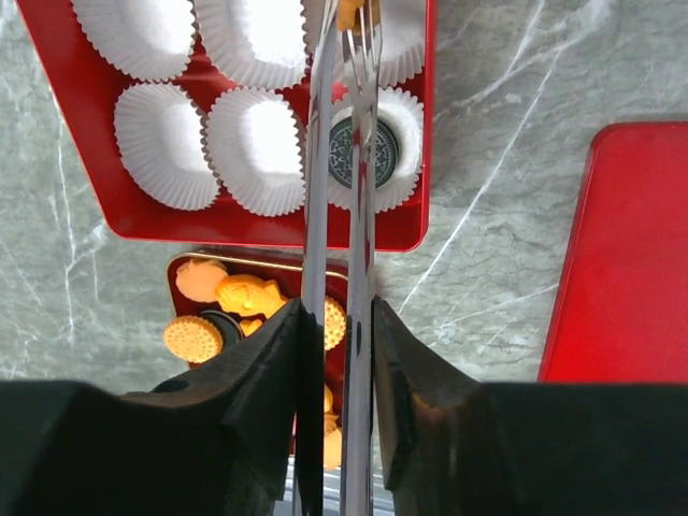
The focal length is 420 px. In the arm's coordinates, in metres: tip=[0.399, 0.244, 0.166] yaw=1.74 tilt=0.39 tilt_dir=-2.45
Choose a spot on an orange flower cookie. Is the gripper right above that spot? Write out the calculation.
Orange flower cookie: at (247, 296)
Spot straight below the gripper: (336, 308)
Gap right in the image ≈ -0.105 m
Gap up in the image ≈ -0.101 m, after correcting for the viewing angle (in raw pixels, the point is above the landing spot)
Image right, in the arm's axes = (cos(yaw), sin(yaw)) = (cos(1.74), sin(1.74)) = (-0.168, 0.986)
Image up, in the arm's axes = (-sin(yaw), cos(yaw)) = (-0.986, -0.168)
Move = gap right · image right + gap up · image up = -0.105 · (-0.168, 0.986) + (-0.101) · (-0.986, -0.168) = (0.117, -0.087) m
Goal = tip + move = (0.399, 0.244) + (0.117, -0.087) = (0.516, 0.157) m
Length of the move = √(0.117² + (-0.087)²) = 0.146 m
Lined up (within 0.02 m)? 0.146 ≥ 0.02, so no
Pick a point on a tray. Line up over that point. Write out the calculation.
Tray: at (87, 85)
Spot straight below the gripper: (336, 308)
Gap right in the image ≈ -0.171 m
Gap up in the image ≈ 0.056 m
Image right, in the arm's axes = (cos(yaw), sin(yaw)) = (cos(1.74), sin(1.74)) = (-0.168, 0.986)
Image up, in the arm's axes = (-sin(yaw), cos(yaw)) = (-0.986, -0.168)
Move = gap right · image right + gap up · image up = -0.171 · (-0.168, 0.986) + 0.056 · (-0.986, -0.168) = (-0.026, -0.178) m
Goal = tip + move = (0.399, 0.244) + (-0.026, -0.178) = (0.373, 0.066) m
Length of the move = √((-0.026)² + (-0.178)²) = 0.180 m
Already lined up (within 0.02 m)? 0.180 ≥ 0.02, so no
